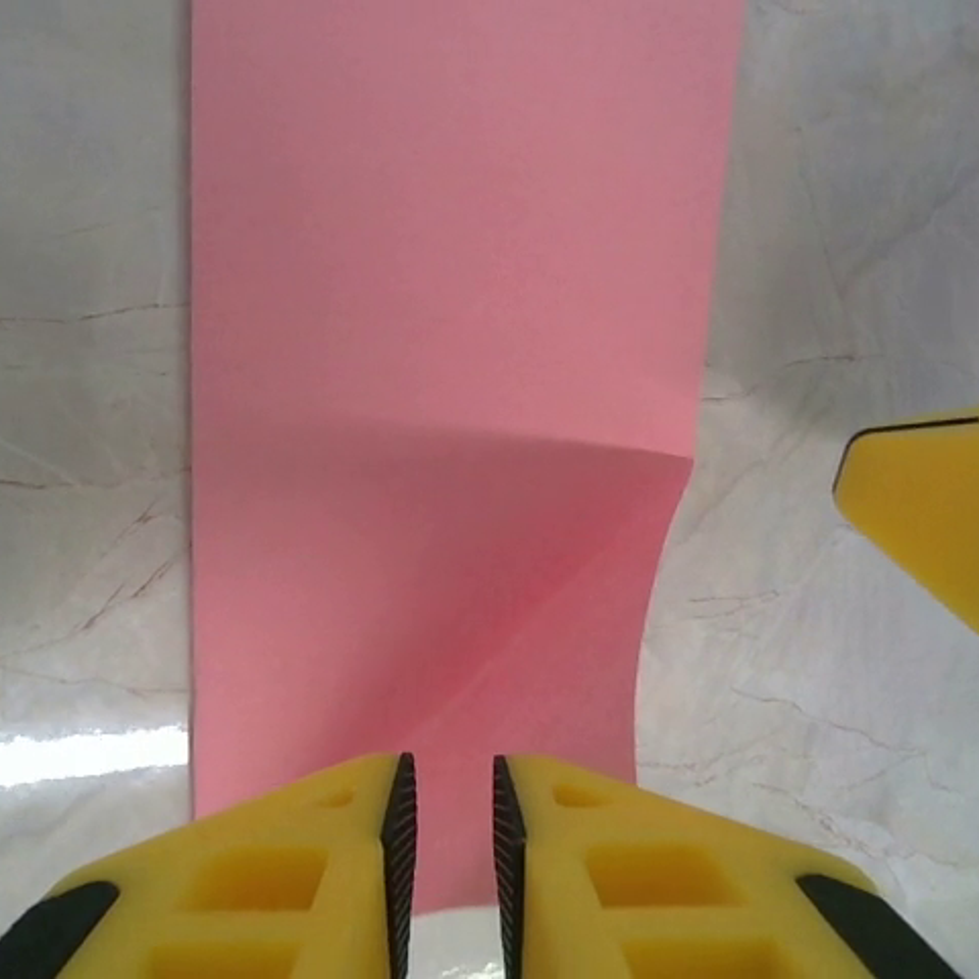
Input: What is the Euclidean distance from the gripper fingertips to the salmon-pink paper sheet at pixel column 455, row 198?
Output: 9.9 centimetres
